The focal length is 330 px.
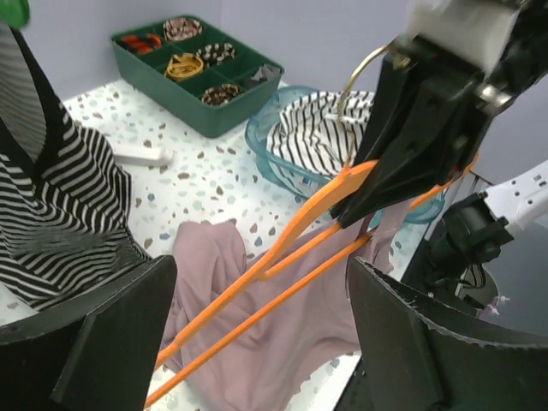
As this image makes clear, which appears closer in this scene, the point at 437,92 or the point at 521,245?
the point at 437,92

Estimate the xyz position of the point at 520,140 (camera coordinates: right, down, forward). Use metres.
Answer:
(0.490, -0.137, 0.672)

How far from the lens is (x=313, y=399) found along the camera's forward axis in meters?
0.415

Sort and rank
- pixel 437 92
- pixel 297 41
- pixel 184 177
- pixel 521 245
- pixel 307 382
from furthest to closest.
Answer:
1. pixel 297 41
2. pixel 521 245
3. pixel 184 177
4. pixel 307 382
5. pixel 437 92

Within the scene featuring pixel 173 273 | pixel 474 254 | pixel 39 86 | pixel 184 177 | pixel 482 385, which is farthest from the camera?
pixel 184 177

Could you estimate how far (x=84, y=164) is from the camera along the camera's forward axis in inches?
11.60

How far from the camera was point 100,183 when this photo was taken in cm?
31.4

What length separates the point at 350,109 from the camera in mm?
679

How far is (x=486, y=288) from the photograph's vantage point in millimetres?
561

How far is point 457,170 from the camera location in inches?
9.56

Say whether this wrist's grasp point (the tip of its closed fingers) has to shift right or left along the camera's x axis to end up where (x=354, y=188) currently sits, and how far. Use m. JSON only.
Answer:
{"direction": "right", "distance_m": 0.062}

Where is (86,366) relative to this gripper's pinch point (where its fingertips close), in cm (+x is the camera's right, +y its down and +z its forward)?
(-3.7, 1.3, -7.1)

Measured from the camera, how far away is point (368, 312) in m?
0.113

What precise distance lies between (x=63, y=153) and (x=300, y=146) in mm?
466

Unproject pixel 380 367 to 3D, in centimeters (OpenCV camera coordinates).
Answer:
(3.1, 4.9, 10.1)

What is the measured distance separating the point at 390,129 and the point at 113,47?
0.679m

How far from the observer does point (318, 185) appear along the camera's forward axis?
1.832 ft

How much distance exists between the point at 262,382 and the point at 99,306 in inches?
14.77

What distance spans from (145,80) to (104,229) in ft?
1.477

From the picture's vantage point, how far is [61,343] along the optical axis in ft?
0.223

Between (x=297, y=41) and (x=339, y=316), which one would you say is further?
(x=297, y=41)

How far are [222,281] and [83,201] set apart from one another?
0.636ft

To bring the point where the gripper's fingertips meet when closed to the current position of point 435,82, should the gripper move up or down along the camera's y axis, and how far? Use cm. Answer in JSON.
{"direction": "up", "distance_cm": 9.5}

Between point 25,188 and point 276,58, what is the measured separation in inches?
30.70

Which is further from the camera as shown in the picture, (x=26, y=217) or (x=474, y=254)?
(x=474, y=254)

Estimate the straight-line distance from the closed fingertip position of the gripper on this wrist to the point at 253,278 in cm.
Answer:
8.6

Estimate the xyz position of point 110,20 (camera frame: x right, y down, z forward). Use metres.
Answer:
(-0.341, -0.376, 0.663)
